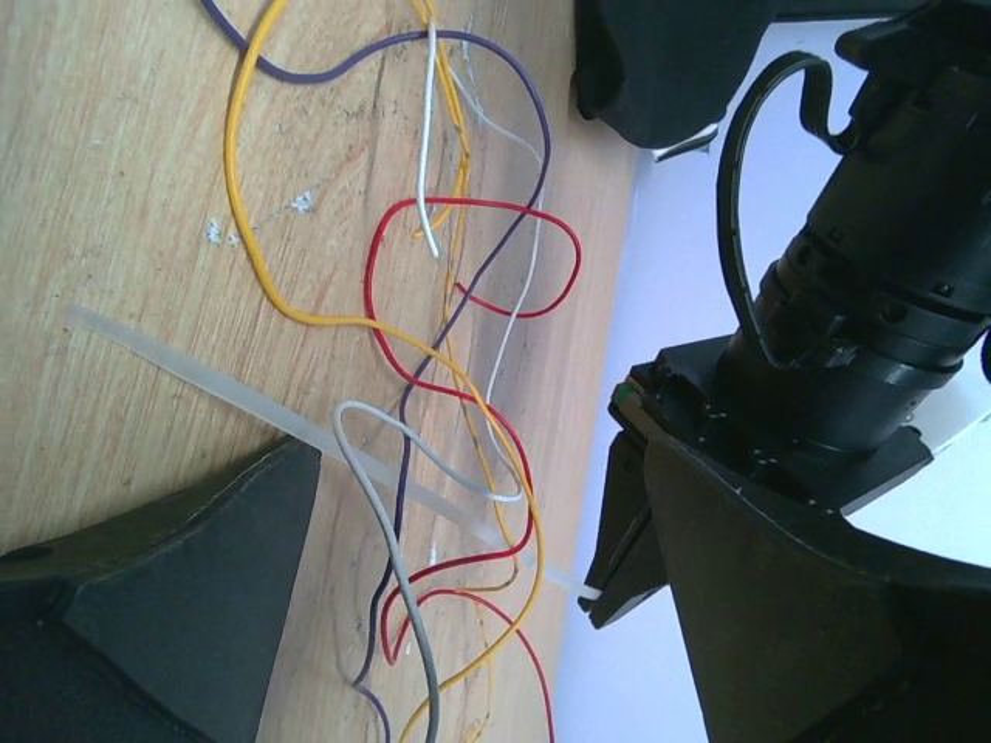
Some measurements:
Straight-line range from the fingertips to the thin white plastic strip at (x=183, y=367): 2.6 inches.
